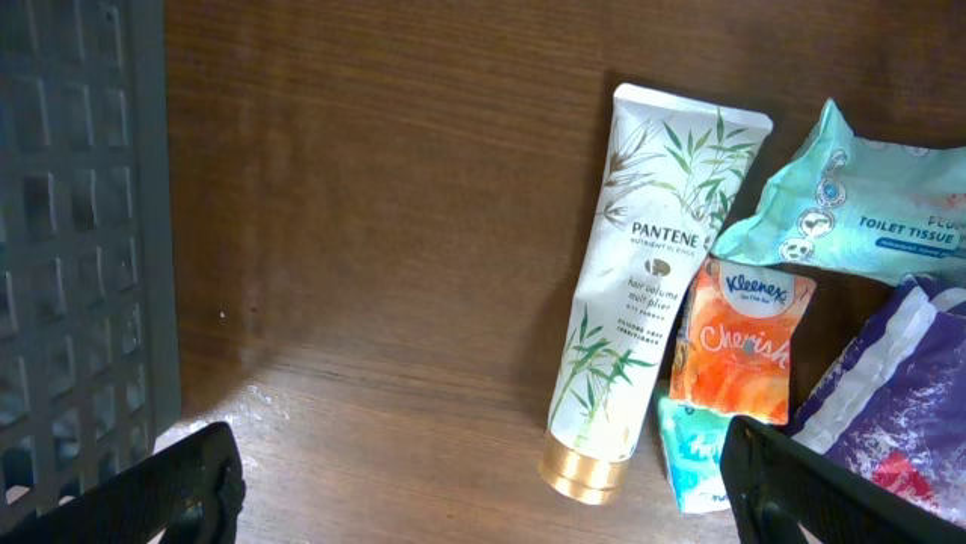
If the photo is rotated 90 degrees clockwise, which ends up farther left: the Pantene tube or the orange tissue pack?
the orange tissue pack
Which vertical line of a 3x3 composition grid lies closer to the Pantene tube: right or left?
right
